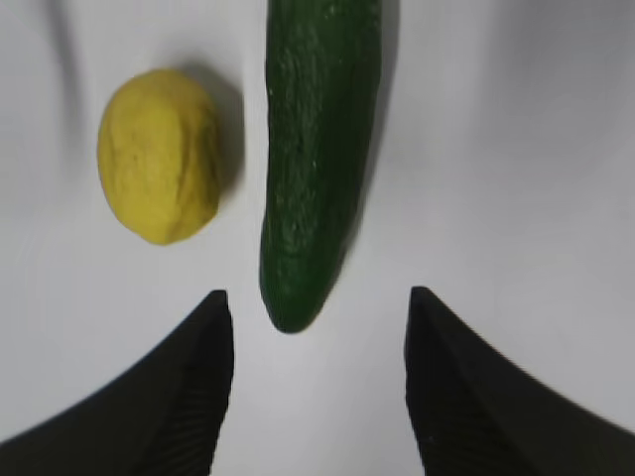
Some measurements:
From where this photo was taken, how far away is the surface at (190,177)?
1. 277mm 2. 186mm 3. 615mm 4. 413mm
2. 186mm
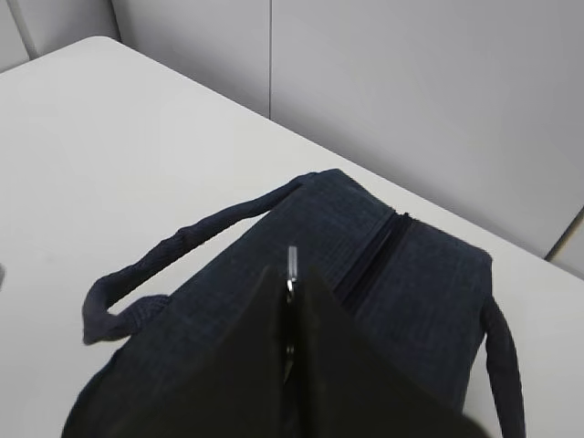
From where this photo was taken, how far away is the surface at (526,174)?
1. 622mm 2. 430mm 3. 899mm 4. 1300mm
2. 430mm
